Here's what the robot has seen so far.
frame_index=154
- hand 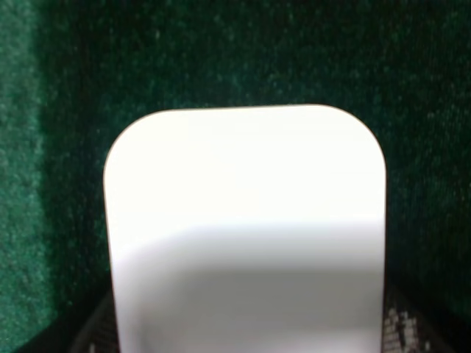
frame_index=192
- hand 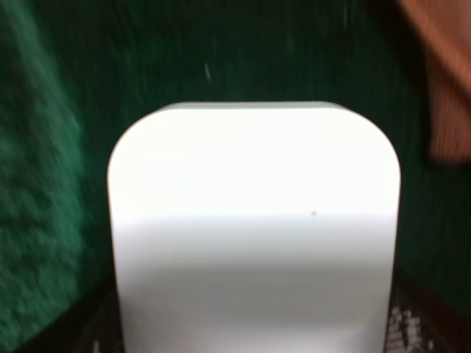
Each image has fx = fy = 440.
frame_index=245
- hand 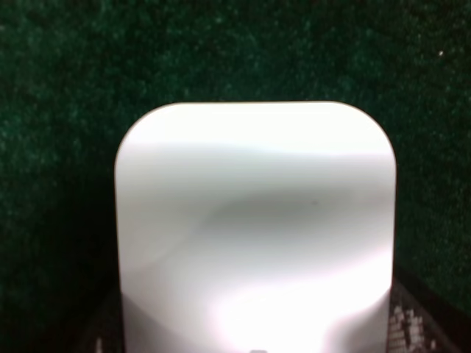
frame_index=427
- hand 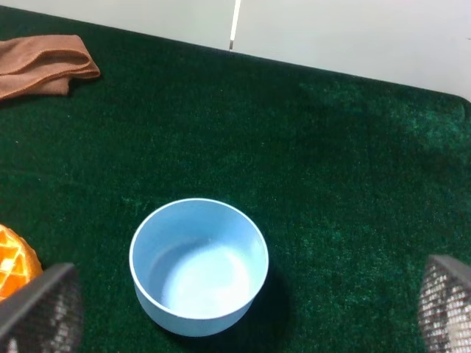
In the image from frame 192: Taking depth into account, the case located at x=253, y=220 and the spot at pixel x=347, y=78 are 3.8 inches apart.
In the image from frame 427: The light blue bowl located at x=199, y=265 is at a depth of 16.6 inches.
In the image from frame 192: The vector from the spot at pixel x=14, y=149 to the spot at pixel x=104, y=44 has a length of 2.0 inches.
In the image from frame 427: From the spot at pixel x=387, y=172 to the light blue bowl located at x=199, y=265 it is 10.6 inches.
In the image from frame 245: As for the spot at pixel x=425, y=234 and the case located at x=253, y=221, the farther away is the spot at pixel x=425, y=234.
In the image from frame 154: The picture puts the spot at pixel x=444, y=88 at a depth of 4.7 inches.
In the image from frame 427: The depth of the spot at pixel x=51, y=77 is 21.5 inches.
